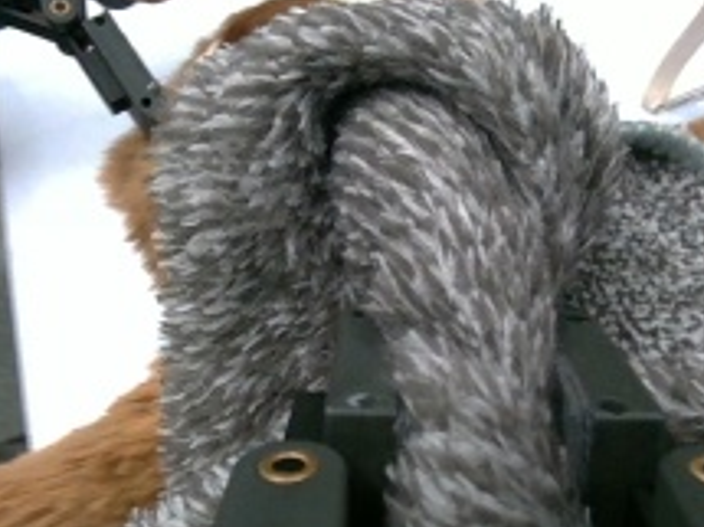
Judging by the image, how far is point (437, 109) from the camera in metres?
0.093

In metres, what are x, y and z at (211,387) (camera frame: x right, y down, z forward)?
(-0.020, 0.018, 0.102)

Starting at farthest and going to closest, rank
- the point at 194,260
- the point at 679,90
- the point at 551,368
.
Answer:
the point at 679,90, the point at 194,260, the point at 551,368

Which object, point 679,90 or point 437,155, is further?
point 679,90

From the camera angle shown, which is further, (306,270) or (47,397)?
(47,397)

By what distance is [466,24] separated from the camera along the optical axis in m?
0.093

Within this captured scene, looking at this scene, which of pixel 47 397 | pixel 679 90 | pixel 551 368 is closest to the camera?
pixel 551 368

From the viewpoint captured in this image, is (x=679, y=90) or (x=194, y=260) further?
(x=679, y=90)

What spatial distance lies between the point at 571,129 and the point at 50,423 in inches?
8.64

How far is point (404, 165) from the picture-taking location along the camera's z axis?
0.090m

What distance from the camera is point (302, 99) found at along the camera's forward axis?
0.098m

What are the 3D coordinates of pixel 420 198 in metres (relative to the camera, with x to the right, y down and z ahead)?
(0.009, -0.008, 0.088)

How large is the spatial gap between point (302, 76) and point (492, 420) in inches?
2.05

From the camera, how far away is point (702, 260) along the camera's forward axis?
11.1 centimetres

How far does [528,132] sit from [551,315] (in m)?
0.023

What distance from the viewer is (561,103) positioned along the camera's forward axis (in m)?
0.093

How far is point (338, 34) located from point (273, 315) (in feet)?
0.130

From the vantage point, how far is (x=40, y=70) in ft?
1.417

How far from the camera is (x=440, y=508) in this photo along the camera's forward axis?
71 mm

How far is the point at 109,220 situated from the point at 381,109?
0.258m

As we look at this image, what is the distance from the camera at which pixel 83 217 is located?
33.0cm

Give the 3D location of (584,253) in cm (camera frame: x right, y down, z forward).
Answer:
(3.3, -0.1, 10.1)
